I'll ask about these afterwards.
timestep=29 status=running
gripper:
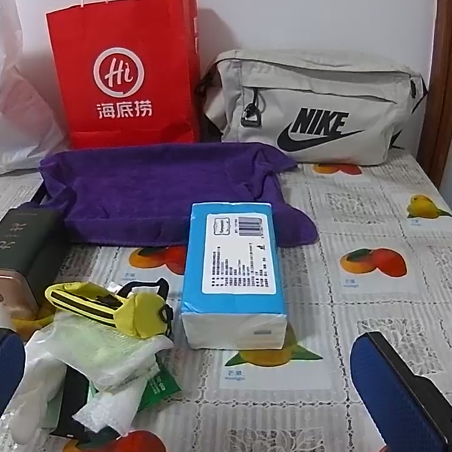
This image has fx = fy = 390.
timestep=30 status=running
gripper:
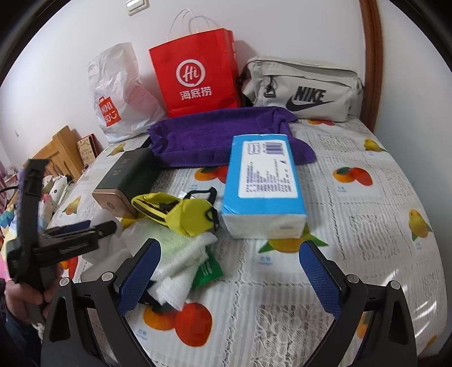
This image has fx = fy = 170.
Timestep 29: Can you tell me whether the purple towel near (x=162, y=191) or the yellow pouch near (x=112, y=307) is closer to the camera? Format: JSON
{"value": "yellow pouch"}
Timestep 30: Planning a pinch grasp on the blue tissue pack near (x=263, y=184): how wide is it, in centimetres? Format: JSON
{"value_cm": 8.7}
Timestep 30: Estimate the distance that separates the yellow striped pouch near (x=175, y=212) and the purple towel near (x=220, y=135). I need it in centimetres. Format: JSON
{"value_cm": 28.5}
